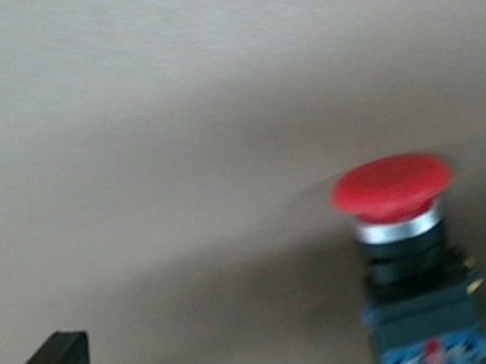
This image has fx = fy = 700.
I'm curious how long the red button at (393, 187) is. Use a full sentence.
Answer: Taking its longest dimension, the red button at (393, 187) measures about 3.8 centimetres.
